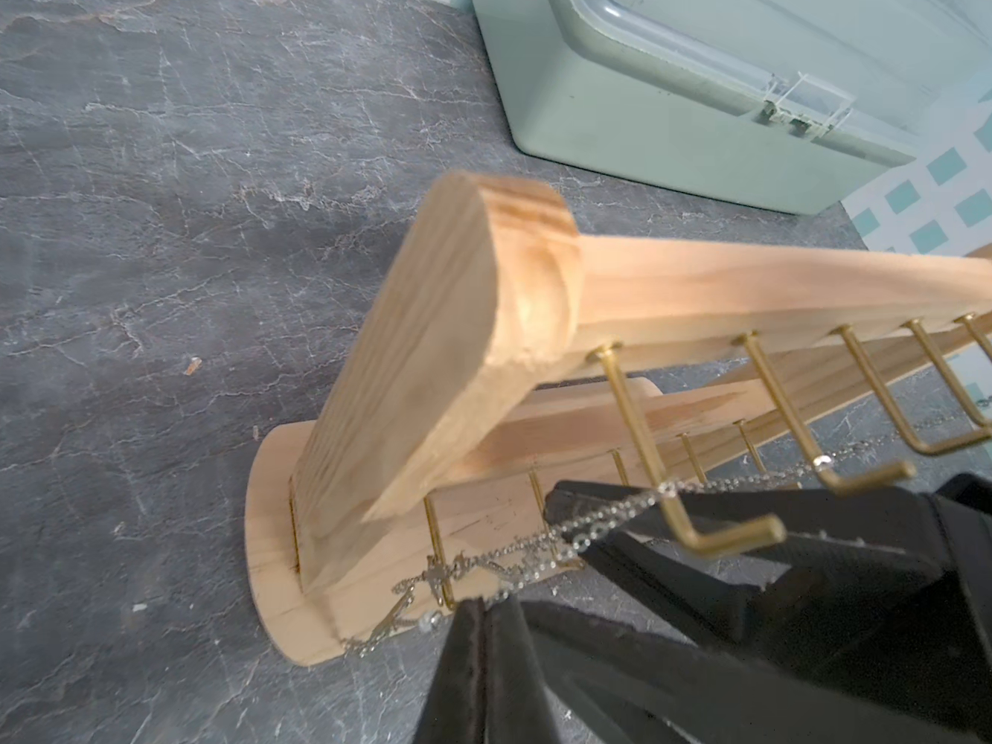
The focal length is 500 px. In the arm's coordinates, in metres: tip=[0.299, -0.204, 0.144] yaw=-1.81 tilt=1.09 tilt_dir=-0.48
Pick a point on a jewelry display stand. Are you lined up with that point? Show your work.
Jewelry display stand: pixel (458, 350)
Going straight down, the gripper lands at: (346, 665)
Error right in the image ~ -0.026 m, ignoring height (the point only appears right of the landing spot because of the viewpoint)
Error up in the image ~ 0.025 m
Image right, in the arm's axes = (cos(yaw), sin(yaw)) = (cos(-1.81), sin(-1.81)) = (-0.237, -0.972)
Image up, in the arm's axes = (-sin(yaw), cos(yaw)) = (0.972, -0.237)
Move = error right * image right + error up * image up = -0.026 * (-0.237, -0.972) + 0.025 * (0.972, -0.237) = (0.030, 0.019) m
Goal = tip + move = (0.299, -0.204) + (0.030, 0.019) = (0.329, -0.185) m
Distance to move = sqrt(0.030**2 + 0.019**2) = 0.036 m
Lined up (within 0.02 m)? 0.036 >= 0.02, so no
